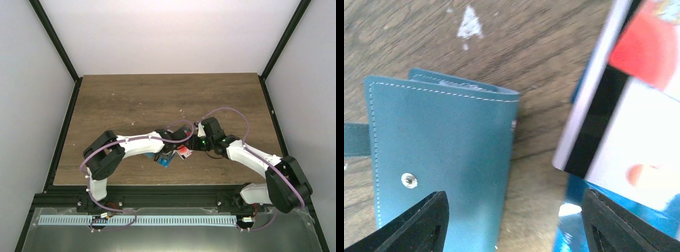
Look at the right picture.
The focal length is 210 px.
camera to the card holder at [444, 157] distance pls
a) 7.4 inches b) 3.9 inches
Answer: b
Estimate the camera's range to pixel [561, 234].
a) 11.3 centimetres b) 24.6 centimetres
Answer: a
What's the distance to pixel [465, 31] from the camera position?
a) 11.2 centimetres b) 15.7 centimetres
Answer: a
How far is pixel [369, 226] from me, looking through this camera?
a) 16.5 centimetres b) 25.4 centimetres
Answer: a
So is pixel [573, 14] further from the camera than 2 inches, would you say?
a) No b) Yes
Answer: b
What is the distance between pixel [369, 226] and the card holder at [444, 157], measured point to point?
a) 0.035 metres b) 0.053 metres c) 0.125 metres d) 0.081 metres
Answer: c
